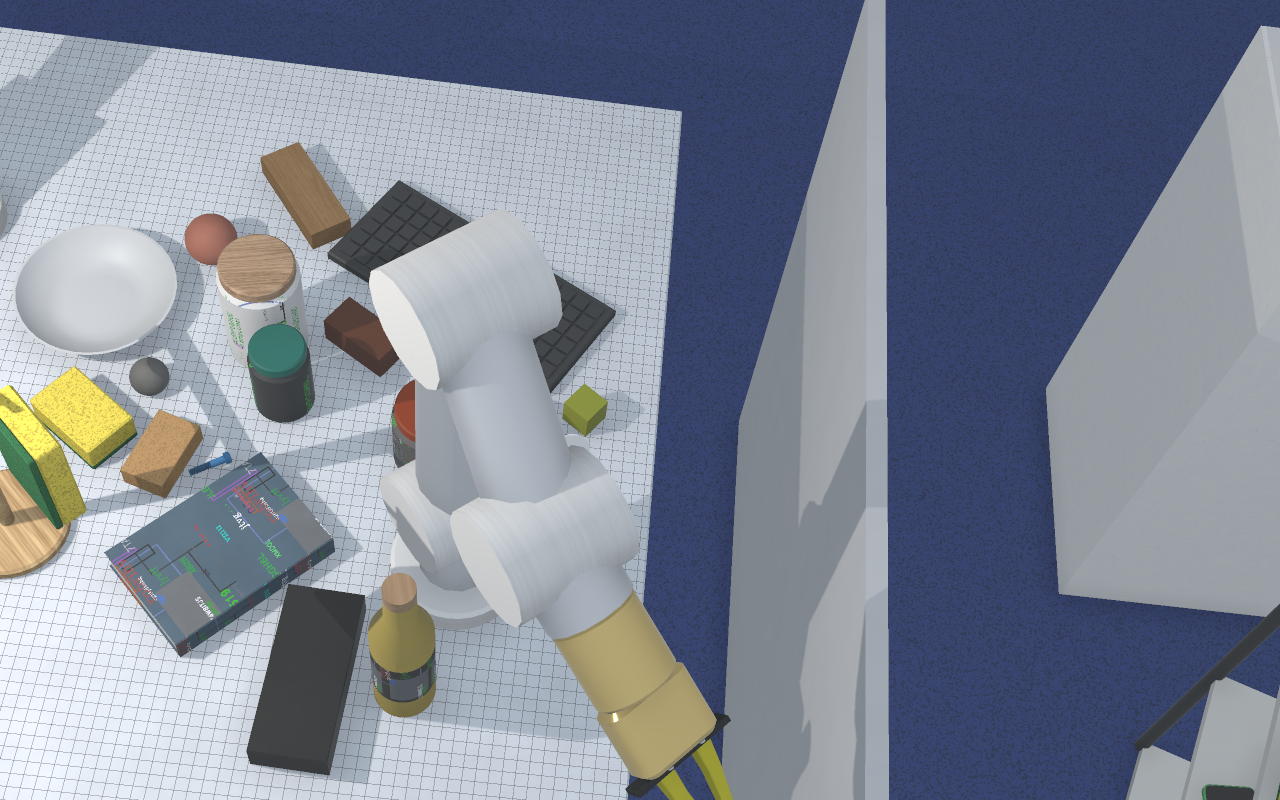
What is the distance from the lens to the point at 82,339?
1.766m

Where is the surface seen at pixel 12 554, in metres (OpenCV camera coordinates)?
(-0.615, 0.151, 1.624)

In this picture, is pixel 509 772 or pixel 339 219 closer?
pixel 509 772

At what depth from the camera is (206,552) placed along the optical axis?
162.7cm

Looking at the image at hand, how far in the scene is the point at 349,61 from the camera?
2964 mm

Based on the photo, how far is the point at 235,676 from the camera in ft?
5.240

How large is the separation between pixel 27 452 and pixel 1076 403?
1.740m

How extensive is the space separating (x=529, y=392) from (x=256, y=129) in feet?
2.809

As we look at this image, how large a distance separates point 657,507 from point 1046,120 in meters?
1.110

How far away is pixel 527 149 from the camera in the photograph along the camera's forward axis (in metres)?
1.966

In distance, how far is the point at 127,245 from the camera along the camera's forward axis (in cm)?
181.6

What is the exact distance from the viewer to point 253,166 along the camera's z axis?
6.277 ft

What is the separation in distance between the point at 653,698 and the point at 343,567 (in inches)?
19.50

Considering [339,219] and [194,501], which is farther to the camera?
[339,219]

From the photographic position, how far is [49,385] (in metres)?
1.697

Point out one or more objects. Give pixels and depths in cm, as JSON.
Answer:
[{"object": "book", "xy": [220, 553], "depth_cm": 162.8}, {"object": "sponge", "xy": [37, 460], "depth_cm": 125.9}]

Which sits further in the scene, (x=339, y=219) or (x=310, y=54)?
(x=310, y=54)

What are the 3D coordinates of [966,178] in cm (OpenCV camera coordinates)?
(58.4, -39.6, 296.7)
